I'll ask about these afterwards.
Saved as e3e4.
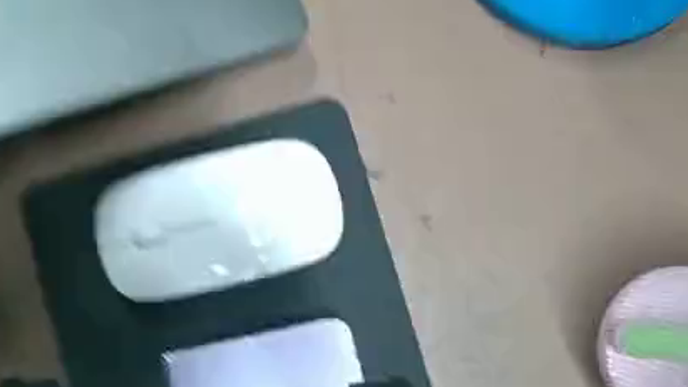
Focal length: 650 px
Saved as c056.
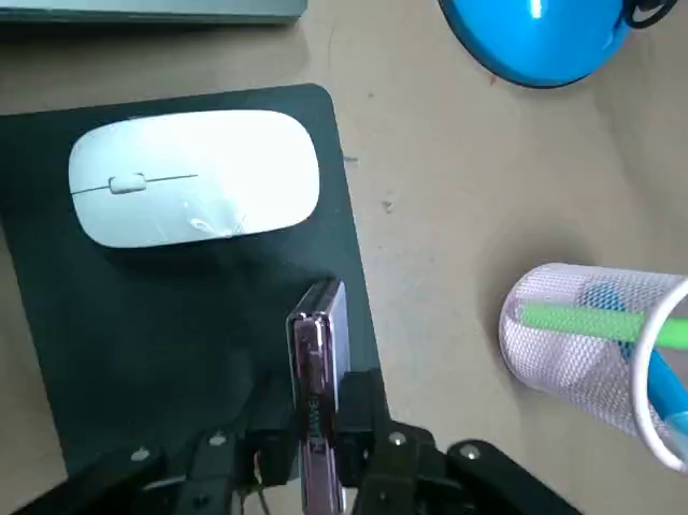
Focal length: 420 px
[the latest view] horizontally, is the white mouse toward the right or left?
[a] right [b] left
[b] left
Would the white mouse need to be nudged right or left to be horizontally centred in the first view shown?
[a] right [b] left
[a] right
